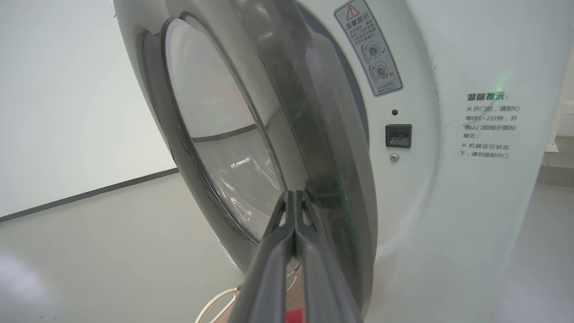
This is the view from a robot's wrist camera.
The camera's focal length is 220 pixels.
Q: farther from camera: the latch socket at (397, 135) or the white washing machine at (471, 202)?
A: latch socket
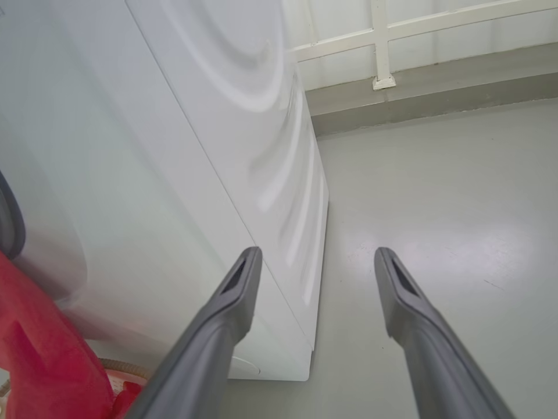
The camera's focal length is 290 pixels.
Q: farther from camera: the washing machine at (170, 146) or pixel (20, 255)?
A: pixel (20, 255)
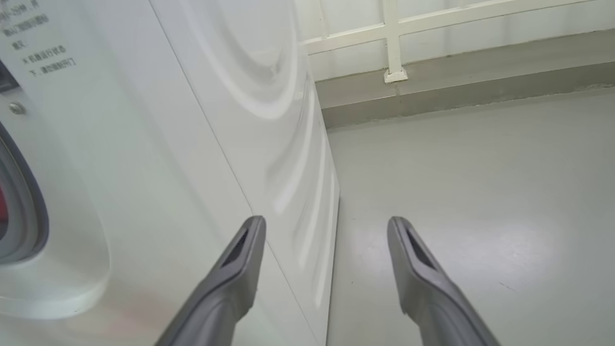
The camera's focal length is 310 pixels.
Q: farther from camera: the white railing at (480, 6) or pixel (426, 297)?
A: white railing at (480, 6)
